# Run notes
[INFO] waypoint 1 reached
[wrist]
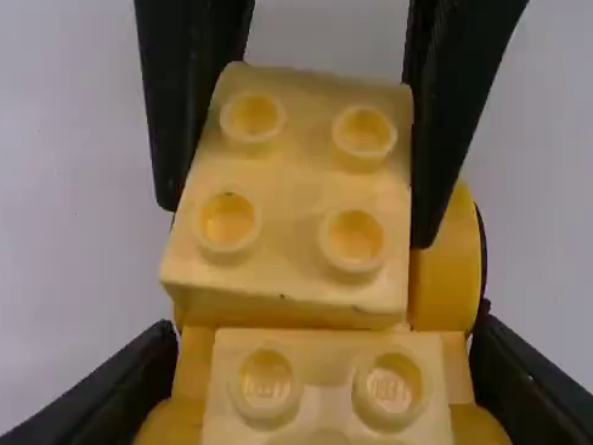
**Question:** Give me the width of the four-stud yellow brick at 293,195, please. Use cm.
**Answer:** 3.2 cm

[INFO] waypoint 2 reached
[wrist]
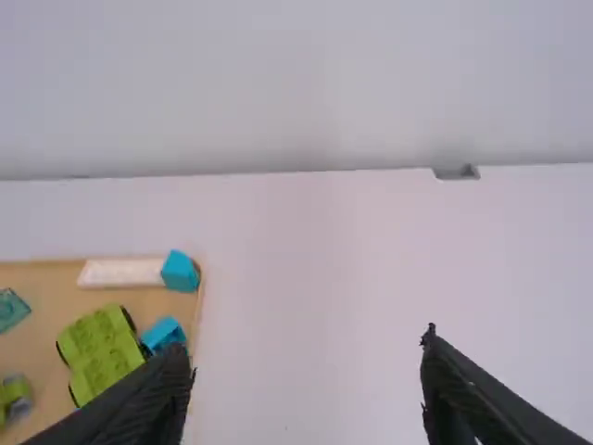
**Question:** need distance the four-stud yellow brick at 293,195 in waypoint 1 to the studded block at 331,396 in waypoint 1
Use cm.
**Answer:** 2.6 cm

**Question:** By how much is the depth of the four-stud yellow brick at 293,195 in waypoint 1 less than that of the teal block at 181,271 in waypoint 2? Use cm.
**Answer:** 30.2 cm

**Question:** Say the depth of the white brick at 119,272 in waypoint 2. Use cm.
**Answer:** 38.9 cm

